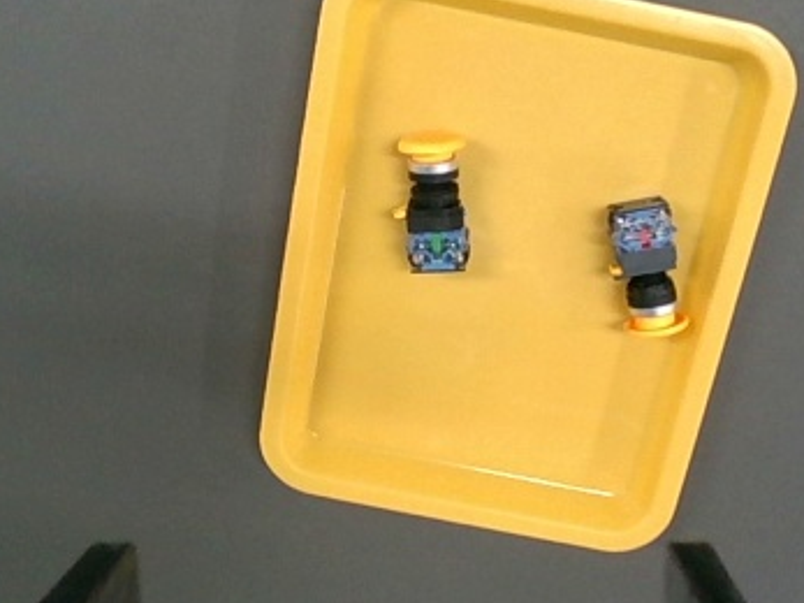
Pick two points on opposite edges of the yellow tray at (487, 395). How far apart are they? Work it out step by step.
Physical size ≈ 26.3 cm
Opposite edges: (292, 210), (735, 299)
Size in pixels = √((735 − 292)² + (299 − 210)²) = 452 px
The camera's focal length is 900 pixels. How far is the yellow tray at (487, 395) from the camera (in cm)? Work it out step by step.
Depth = focal length × physical size ÷ size in pixels = 900 × 26.3 ÷ 452 = 52.4 cm
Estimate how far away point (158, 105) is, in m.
0.54
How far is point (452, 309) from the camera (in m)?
0.56
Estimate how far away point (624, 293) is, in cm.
55.3
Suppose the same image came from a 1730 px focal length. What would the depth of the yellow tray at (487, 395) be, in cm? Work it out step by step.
Depth = focal length × physical size ÷ size in pixels = 1730 × 26.3 ÷ 452 = 100.7 cm
